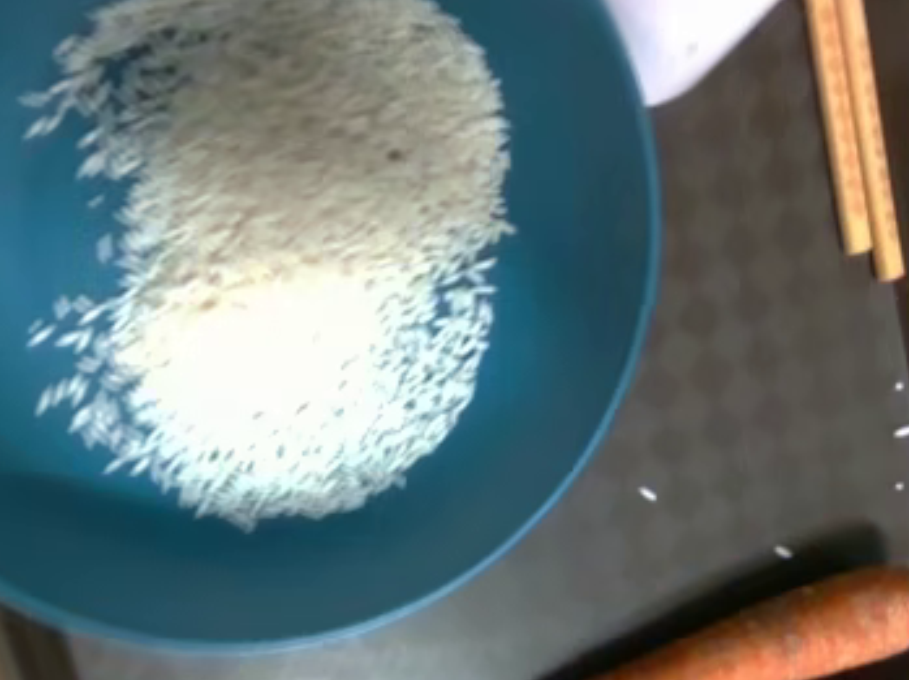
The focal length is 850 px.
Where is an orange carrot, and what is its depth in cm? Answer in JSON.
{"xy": [850, 621], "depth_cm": 25.0}
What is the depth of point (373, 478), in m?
0.246
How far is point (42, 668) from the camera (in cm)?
24.0
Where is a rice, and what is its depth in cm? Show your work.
Position in the image: (282, 92)
Opposite edges: (119, 259), (504, 214)
Size in the image = sqrt((504 - 119)^2 + (259 - 214)^2) = 388 px
True size: about 10.9 cm
Distance from the camera = focal length * true size / size in the image = 850 * 10.9 / 388 = 23.9 cm
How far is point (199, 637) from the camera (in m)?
0.201
